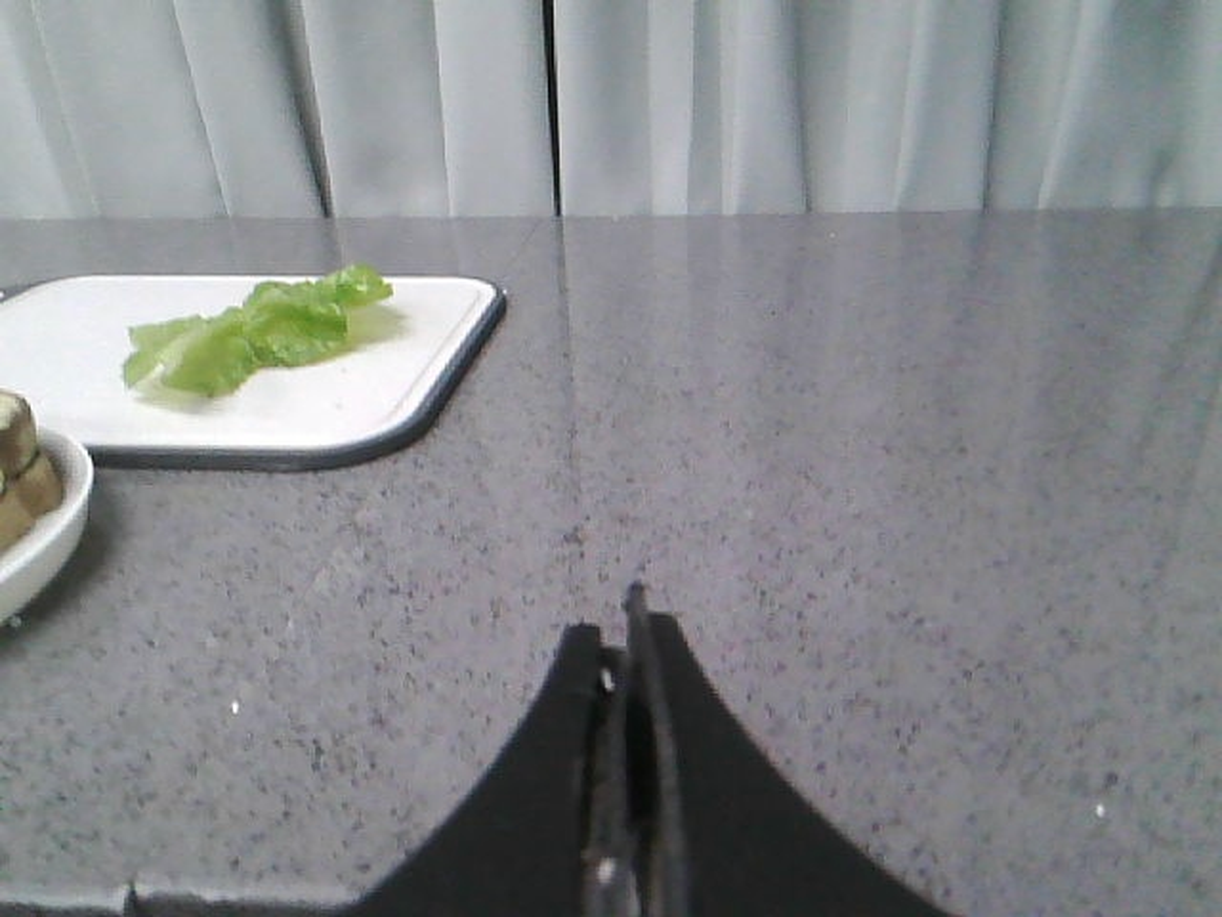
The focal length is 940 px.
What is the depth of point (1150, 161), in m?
0.713
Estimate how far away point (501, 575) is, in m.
0.317
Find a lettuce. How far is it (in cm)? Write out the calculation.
Position in the image: (291, 323)
Endpoints: (124, 379), (389, 288)
Span in pixels = sqrt((389 - 124)^2 + (379 - 288)^2) = 280 px
Actual span: about 13.7 cm
Depth = focal length * actual span / span in pixels = 940 * 13.7 / 280 = 46.0 cm
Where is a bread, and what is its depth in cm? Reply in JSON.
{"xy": [31, 488], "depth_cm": 33.9}
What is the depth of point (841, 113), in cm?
71.7
